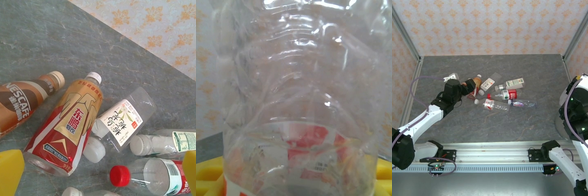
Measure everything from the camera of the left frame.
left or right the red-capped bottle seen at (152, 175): right
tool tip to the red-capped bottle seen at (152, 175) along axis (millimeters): 124
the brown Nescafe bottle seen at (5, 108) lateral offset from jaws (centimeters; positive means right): -11
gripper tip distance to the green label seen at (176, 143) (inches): 11
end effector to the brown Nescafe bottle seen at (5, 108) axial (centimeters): 9
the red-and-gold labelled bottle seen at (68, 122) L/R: left
